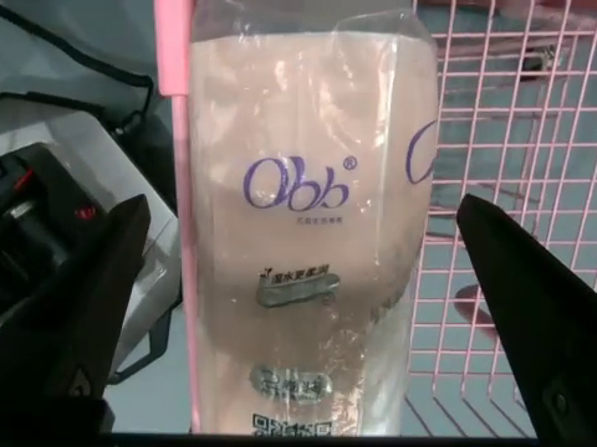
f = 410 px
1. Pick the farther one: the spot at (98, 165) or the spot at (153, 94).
The spot at (153, 94) is farther.
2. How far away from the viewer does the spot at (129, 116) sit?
The depth is 0.761 m.
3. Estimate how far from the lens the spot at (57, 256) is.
It's about 0.699 m away.
